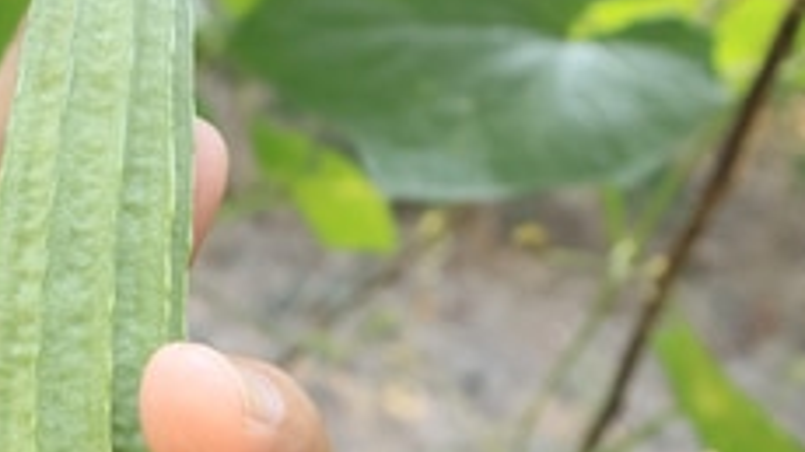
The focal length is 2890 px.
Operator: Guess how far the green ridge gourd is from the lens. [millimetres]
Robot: 310
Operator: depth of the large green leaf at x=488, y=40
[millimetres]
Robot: 493
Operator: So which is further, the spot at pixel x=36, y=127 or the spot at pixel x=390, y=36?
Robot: spot at pixel x=390, y=36
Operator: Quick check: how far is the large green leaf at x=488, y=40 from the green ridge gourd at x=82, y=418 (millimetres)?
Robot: 207
